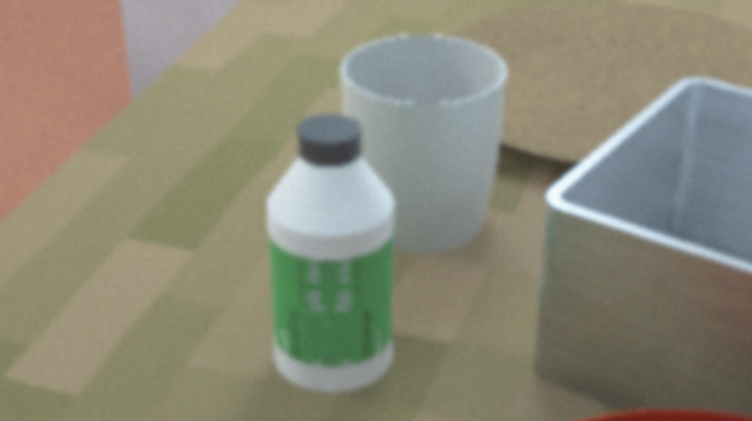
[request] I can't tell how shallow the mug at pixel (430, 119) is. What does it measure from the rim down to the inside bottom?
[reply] 9.4 cm
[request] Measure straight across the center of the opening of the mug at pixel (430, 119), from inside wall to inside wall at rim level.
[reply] 9.1 cm
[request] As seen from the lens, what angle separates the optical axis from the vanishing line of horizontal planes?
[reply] 30°
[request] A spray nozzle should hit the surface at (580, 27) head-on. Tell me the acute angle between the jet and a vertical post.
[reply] 20°
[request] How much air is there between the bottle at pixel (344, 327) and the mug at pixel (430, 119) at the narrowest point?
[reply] 7.1 cm
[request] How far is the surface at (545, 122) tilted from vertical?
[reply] 88°
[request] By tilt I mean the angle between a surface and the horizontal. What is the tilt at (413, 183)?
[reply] 86°
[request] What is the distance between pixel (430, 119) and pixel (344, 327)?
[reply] 14.1 cm
